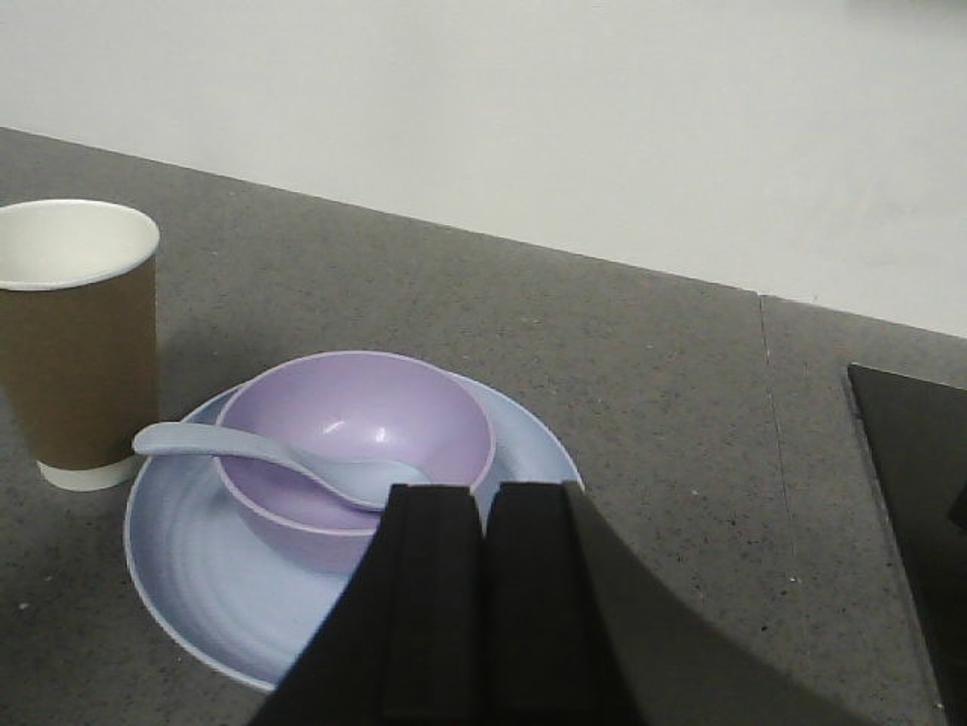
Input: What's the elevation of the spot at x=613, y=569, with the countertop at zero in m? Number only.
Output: 0.227
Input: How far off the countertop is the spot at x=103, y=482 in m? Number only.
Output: 0.000
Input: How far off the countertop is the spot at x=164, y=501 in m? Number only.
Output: 0.017
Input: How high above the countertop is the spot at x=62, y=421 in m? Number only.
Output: 0.047
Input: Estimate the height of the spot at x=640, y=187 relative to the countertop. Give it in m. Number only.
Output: 0.074
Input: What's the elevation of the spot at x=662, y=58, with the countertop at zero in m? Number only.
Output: 0.180
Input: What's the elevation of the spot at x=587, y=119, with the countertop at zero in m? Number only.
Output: 0.123
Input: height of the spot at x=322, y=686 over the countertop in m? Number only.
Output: 0.229
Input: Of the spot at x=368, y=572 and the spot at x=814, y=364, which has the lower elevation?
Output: spot at x=814, y=364
